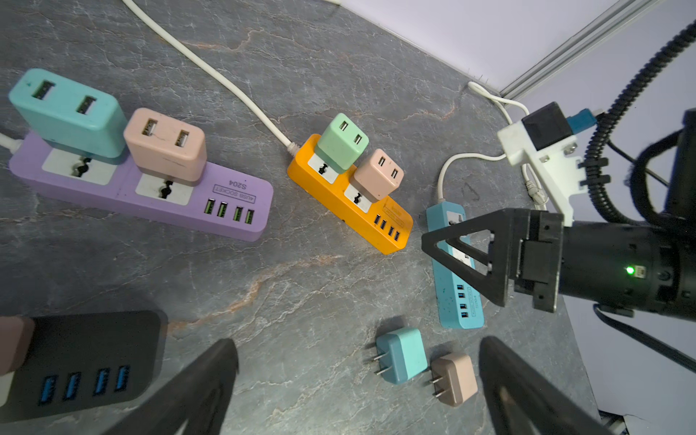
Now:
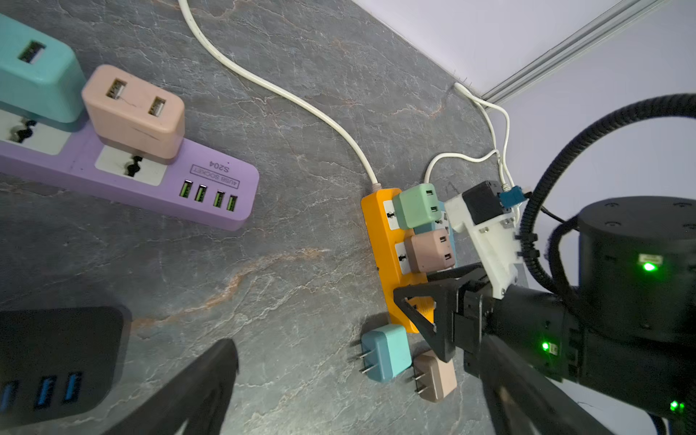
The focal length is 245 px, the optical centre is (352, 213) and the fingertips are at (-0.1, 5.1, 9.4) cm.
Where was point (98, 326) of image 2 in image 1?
[138, 326]
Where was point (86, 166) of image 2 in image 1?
[128, 192]
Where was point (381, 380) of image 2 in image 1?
[397, 382]
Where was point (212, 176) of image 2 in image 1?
[232, 193]
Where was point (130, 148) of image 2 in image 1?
[163, 175]
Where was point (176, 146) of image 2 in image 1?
[200, 170]
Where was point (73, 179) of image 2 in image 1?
[119, 204]
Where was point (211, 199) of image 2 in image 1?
[231, 214]
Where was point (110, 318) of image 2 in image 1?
[148, 320]
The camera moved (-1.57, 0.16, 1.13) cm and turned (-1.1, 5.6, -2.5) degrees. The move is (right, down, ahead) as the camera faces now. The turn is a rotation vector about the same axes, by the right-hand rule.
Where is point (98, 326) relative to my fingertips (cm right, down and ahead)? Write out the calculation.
In image 1: (138, 326)
Lens distortion: small
With the camera's turn undone = (138, 326) rotated by (1.1, -5.6, 2.5) degrees = (89, 320)
Disparity in x = 89 - 98 = -9 px, too small to triangulate
Estimated depth: about 13.6 cm
Right of the camera: about -14.2 cm
Down from the camera: about 5.8 cm
Offset = (right, down, depth) - fingertips = (-14.2, 5.8, 13.6) - (-0.1, 5.1, 9.4) = (-14.1, 0.7, 4.2) cm
Between the fingers? no
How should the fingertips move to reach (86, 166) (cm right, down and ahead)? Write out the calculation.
In image 1: (128, 192)
Lens distortion: small
With the camera's turn undone = (128, 192) rotated by (1.1, -5.6, 2.5) degrees = (80, 173)
Disparity in y = 173 - 166 = 7 px, too small to triangulate
Estimated depth: about 14.9 cm
Right of the camera: about -16.3 cm
Down from the camera: about -2.7 cm
Offset = (right, down, depth) - fingertips = (-16.3, -2.7, 14.9) - (-0.1, 5.1, 9.4) = (-16.2, -7.8, 5.5) cm
Between the fingers? no
